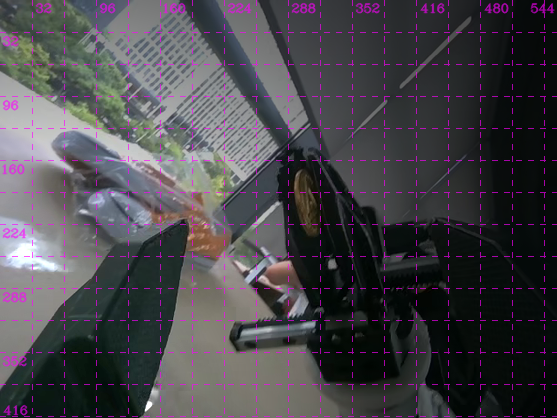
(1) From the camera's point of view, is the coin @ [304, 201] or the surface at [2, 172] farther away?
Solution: the surface at [2, 172]
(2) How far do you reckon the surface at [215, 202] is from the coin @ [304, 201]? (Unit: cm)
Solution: around 52.6 cm
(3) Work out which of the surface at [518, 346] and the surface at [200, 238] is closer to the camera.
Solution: the surface at [518, 346]
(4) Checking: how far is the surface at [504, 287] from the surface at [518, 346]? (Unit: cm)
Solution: around 1.1 cm
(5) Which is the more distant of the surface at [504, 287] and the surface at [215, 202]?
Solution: the surface at [215, 202]
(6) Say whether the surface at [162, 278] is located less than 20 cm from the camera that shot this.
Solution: yep
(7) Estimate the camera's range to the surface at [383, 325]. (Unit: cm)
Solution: around 14.1 cm
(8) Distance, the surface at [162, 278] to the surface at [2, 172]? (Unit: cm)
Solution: around 32.6 cm
